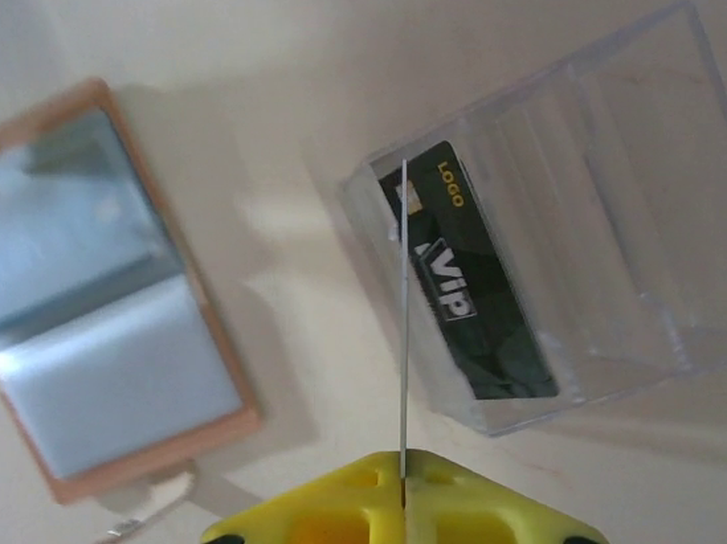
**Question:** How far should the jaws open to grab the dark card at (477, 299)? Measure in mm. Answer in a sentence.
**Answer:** Side to side, the width of the dark card at (477, 299) is about 29 mm.

